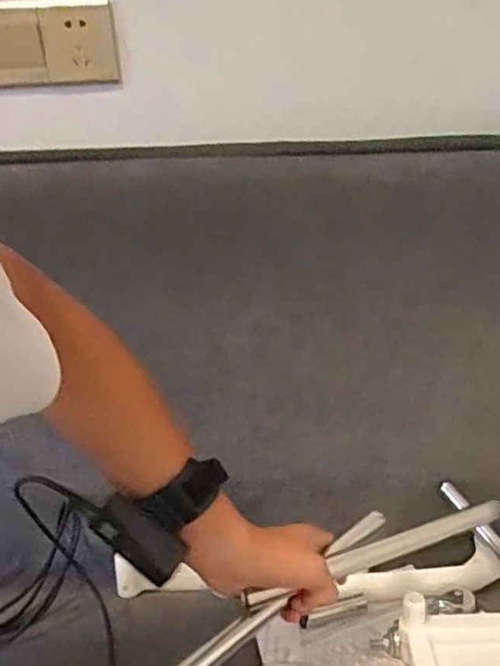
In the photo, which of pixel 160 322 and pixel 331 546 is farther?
pixel 160 322

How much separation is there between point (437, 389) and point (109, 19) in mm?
569

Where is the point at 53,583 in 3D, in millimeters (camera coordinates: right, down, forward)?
(-219, 281, 675)

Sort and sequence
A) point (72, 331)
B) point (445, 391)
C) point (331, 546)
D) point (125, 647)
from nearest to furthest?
point (72, 331), point (331, 546), point (125, 647), point (445, 391)

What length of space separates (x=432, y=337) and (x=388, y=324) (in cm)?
5.1

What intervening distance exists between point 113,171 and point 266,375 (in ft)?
0.898

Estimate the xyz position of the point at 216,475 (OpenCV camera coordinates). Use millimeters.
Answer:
(-26, 112, 472)

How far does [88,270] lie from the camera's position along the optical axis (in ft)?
2.213

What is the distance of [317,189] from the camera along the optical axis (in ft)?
2.188

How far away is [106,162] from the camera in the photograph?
2.195ft

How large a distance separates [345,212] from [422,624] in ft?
1.391

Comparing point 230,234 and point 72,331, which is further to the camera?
point 230,234

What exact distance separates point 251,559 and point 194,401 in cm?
24.7

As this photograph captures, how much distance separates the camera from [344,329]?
2.232ft

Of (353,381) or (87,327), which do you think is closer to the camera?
(87,327)

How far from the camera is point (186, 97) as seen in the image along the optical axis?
1.009 m

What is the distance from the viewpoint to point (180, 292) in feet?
2.215

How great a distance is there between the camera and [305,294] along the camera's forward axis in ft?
2.218

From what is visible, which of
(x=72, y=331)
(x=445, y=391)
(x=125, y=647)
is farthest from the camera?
(x=445, y=391)

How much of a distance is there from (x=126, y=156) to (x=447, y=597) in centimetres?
58.5

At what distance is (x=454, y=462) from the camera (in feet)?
2.227

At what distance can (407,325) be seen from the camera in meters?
0.674

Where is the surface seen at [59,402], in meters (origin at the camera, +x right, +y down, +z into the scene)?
(-0.134, 0.050, 0.435)
